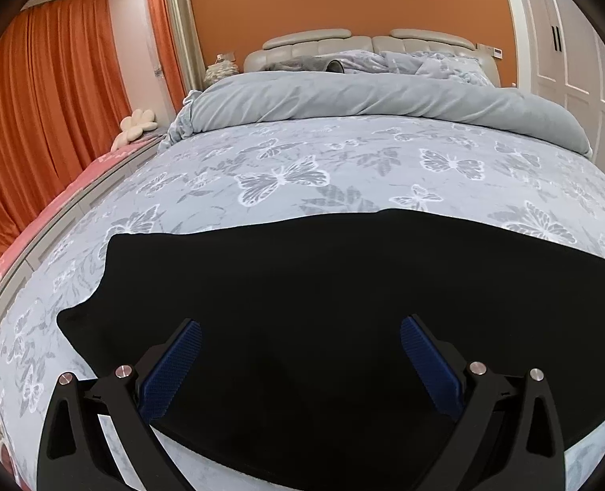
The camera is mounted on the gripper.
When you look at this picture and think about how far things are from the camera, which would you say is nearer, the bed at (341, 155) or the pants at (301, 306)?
The pants
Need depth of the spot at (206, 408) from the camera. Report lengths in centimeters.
12.1 centimeters
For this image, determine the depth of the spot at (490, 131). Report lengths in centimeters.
50.8 centimeters
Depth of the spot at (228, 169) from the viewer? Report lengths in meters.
0.445 meters
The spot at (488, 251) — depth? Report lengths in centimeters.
16.6 centimeters
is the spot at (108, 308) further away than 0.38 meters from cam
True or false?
False
